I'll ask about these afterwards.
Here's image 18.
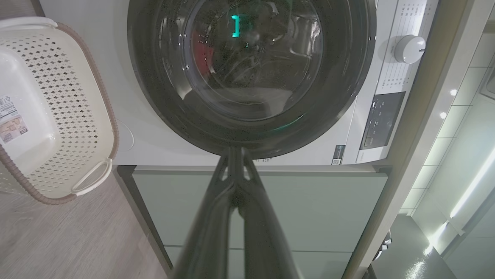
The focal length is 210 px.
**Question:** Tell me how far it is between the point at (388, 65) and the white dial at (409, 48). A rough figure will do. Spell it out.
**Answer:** Forty-eight millimetres

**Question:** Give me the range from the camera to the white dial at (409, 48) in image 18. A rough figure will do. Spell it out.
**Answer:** Four hundred seventeen millimetres

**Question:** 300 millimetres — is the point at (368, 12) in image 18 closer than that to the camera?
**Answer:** No

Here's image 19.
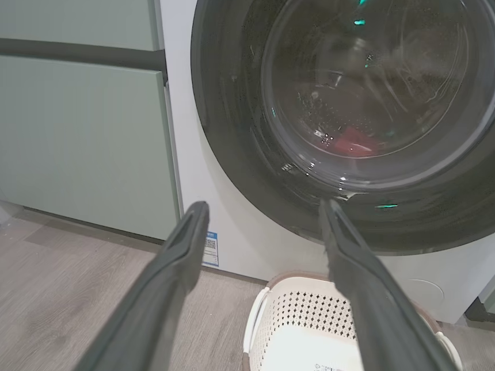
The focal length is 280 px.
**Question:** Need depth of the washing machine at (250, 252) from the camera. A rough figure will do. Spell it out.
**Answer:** Six hundred twenty millimetres

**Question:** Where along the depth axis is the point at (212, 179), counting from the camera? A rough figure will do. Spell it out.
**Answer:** Five hundred thirty-four millimetres

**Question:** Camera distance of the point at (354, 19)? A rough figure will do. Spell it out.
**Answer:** Three hundred forty-five millimetres

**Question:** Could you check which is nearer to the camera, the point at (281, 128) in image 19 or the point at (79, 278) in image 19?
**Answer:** The point at (281, 128) in image 19

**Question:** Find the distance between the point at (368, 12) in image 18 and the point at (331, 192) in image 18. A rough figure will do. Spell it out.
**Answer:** Four hundred ninety-five millimetres

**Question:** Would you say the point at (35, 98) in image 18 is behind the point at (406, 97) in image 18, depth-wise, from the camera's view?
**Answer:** No

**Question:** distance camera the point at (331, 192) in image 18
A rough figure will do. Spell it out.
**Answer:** Six hundred sixty millimetres

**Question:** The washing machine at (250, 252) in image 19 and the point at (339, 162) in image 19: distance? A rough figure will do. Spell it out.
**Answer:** Two hundred eighty-four millimetres

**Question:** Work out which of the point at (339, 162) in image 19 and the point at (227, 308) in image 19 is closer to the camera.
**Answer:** The point at (339, 162) in image 19

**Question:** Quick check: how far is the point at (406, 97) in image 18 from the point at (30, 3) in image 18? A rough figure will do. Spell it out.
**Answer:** Eight hundred ninety-two millimetres

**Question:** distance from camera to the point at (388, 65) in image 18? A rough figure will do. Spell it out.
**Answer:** Four hundred fifty-one millimetres

